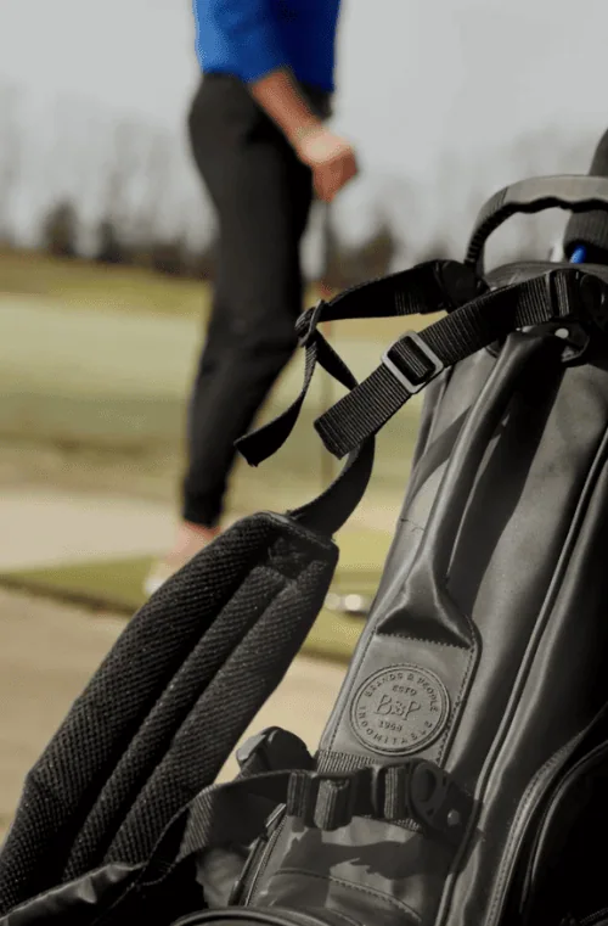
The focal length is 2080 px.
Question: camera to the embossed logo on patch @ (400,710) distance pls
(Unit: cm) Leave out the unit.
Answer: 123.4

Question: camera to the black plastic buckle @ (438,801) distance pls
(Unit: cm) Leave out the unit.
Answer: 118.2

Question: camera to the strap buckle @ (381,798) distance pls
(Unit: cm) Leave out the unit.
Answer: 118.2

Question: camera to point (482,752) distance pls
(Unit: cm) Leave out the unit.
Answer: 121.0

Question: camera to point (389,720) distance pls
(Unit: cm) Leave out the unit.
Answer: 123.2

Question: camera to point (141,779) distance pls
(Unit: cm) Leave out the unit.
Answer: 132.2

